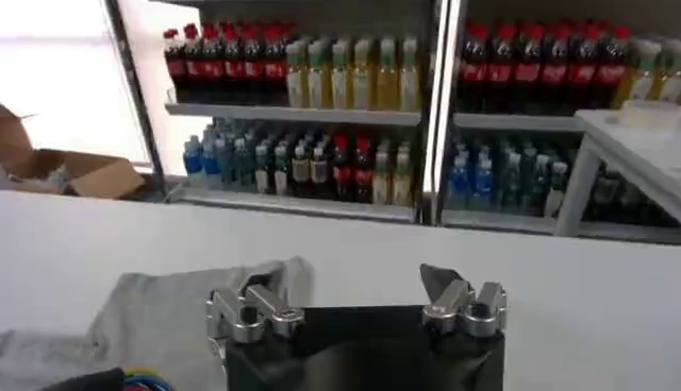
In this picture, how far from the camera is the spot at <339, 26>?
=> Around 132.5 cm
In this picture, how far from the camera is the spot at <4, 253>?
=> Around 37.4 cm
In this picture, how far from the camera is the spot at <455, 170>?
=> Around 111.9 cm
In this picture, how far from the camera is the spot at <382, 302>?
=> Around 30.2 cm
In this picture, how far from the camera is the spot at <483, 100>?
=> Around 105.6 cm
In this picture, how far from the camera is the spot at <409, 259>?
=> Around 35.1 cm
